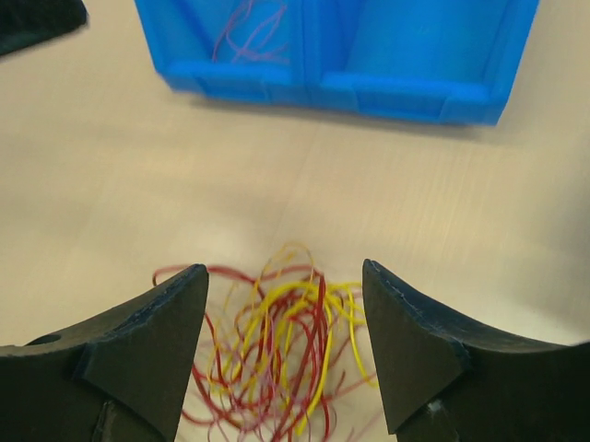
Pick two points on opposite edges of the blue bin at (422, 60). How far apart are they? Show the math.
Actual span ≈ 29.8 cm
Opposite edges: (154, 62), (518, 62)
Span in the image = 518 - 154 = 364 px
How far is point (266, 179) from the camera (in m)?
0.34
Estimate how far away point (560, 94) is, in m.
0.31
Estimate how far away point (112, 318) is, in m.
0.09
